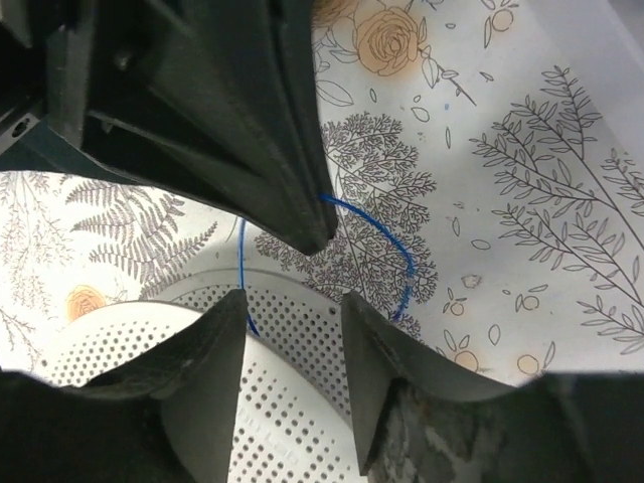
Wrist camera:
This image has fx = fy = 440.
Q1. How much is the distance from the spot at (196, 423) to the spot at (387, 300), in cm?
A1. 13.9cm

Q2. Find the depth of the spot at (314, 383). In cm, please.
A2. 14.7cm

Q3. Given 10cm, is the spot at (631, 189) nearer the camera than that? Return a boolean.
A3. false

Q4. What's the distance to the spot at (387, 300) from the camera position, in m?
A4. 0.201m

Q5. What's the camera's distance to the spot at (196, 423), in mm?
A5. 73mm

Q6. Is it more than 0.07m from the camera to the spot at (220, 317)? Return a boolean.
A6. true

